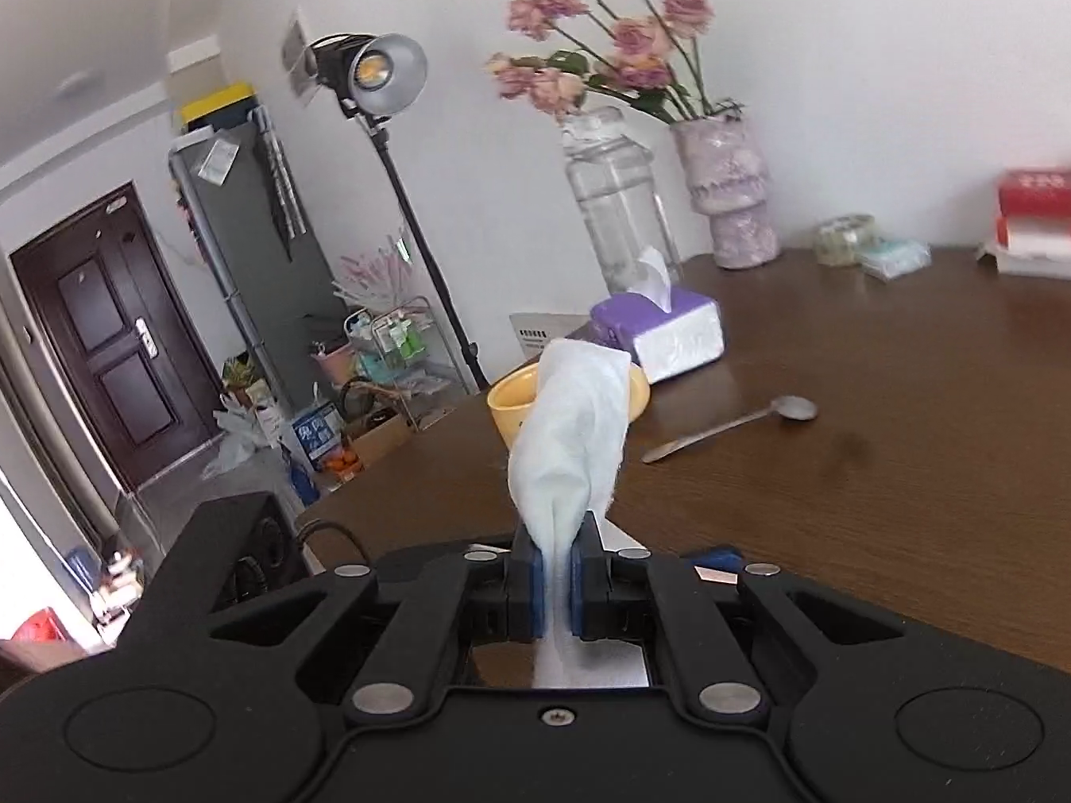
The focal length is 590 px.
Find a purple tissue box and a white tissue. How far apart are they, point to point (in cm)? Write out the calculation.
Purple tissue box: pixel (671, 343), depth ≈ 58.7 cm
White tissue: pixel (653, 285), depth ≈ 60.1 cm
Difference in the image plane ≈ 6.3 cm
Depth difference = 60.1 − 58.7 = 1.4 cm
Distance = √(difference in the image plane² + depth difference²) = √(6.3² + 1.4²) = 6.5 cm
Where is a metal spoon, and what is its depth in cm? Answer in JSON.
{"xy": [790, 407], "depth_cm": 46.2}
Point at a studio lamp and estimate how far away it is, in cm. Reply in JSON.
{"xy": [375, 78], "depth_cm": 108.7}
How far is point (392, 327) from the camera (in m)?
1.918
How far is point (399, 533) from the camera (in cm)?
53.3
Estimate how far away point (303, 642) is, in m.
0.065
